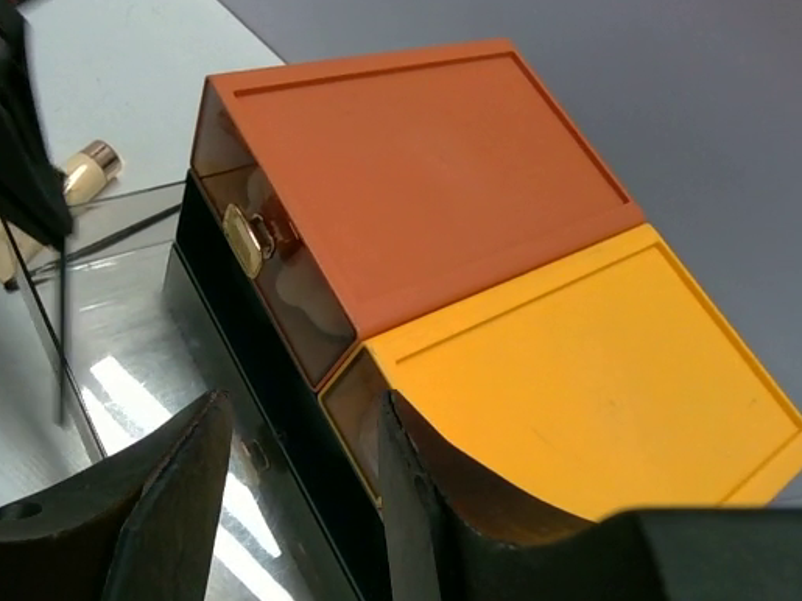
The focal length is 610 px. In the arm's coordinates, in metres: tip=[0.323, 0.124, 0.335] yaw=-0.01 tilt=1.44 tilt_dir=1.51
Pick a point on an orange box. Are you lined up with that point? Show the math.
Orange box: pixel (382, 187)
Going straight down, the gripper lands at: (224, 504)
Gap right in the image ≈ 0.066 m
Gap up in the image ≈ 0.171 m
Image right, in the arm's axes = (cos(yaw), sin(yaw)) = (cos(-0.01), sin(-0.01)) = (1.000, -0.010)
Image up, in the arm's axes = (-sin(yaw), cos(yaw)) = (0.010, 1.000)
Move = gap right × image right + gap up × image up = 0.066 × (1.000, -0.010) + 0.171 × (0.010, 1.000) = (0.068, 0.170) m
New position = tip + move = (0.323, 0.124) + (0.068, 0.170) = (0.391, 0.294) m
Distance to move = √(0.068² + 0.170²) = 0.183 m
Lined up (within 0.02 m)? 0.183 ≥ 0.02, so no
